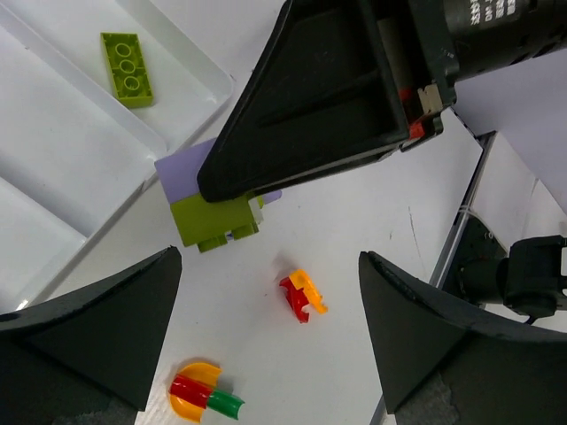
Question: What's the distance from my viewpoint to point (218, 341)?
A: 49 cm
B: 15 cm
C: 33 cm
D: 22 cm
Answer: C

Question: What distance separates point (174, 61) from the camera?
A: 36 cm
B: 74 cm
Answer: A

Question: Judging from the image, how far is point (175, 379) from point (218, 341)?
A: 5 cm
B: 3 cm
C: 9 cm
D: 15 cm
Answer: A

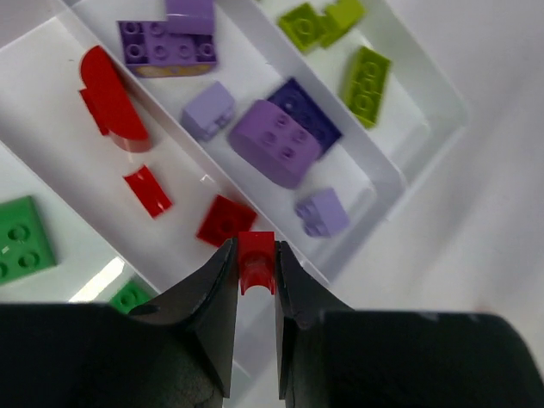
Question: What's the distance from my viewpoint to point (503, 54)?
A: 38 cm
B: 76 cm
Answer: A

Question: What distance separates point (211, 213) from the camera?
A: 10 cm
B: 22 cm
Answer: B

Question: Judging from the image, how far is point (300, 89) from point (120, 103)?
A: 13 cm
B: 7 cm
Answer: A

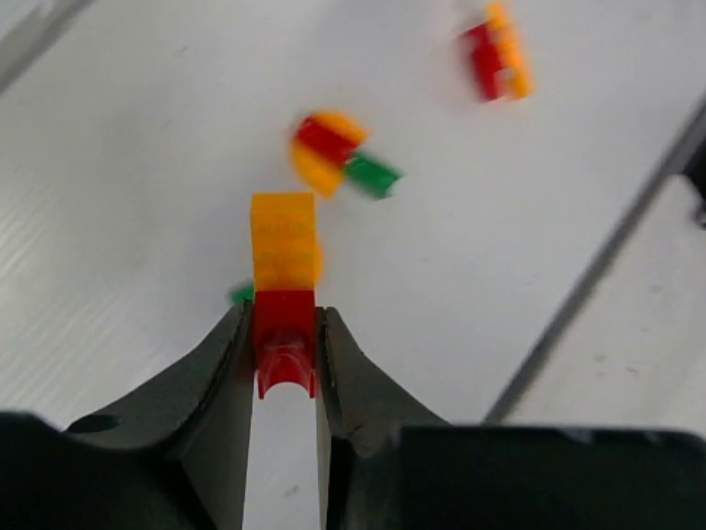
Question: What's the distance from my viewpoint to point (538, 64)?
A: 73 cm
B: 41 cm
C: 130 cm
D: 23 cm
Answer: B

Question: What distance separates point (32, 358) from the camera?
A: 28 cm
B: 78 cm
C: 46 cm
D: 16 cm
Answer: A

Question: Judging from the image, how far is point (260, 156) from point (94, 300)?
A: 26 cm
B: 6 cm
C: 12 cm
Answer: C

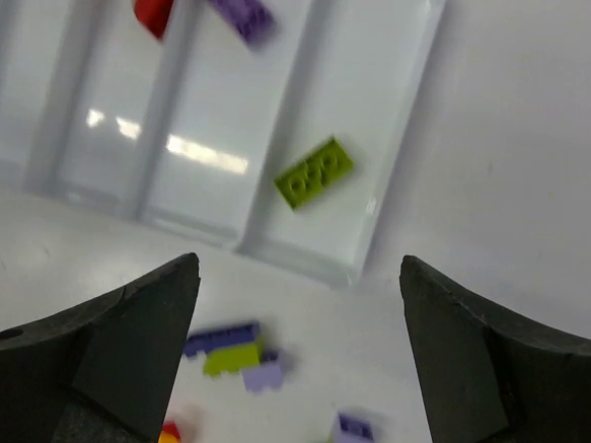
Question: What's the distance from my viewpoint to point (157, 428)?
A: 11 cm
B: 6 cm
Answer: A

Question: What distance separates point (221, 279) from the camera?
A: 10 cm
B: 6 cm
C: 36 cm
D: 19 cm
Answer: C

Question: Judging from the image, how far is point (362, 218) from point (157, 428)?
A: 26 cm
B: 53 cm
Answer: A

